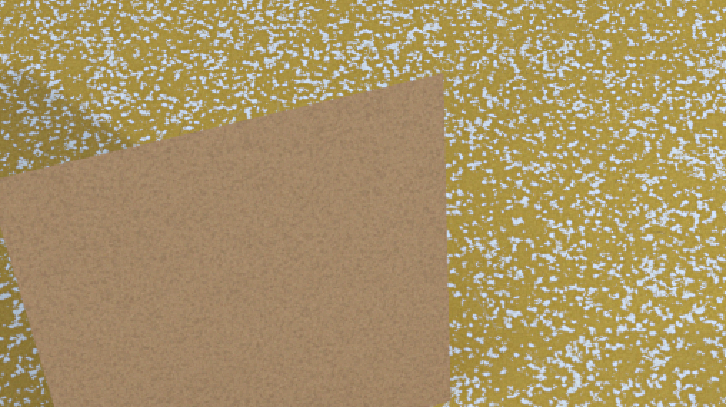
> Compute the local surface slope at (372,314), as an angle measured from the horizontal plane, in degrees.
About 76°.
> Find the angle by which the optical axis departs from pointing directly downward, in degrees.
About 41°.
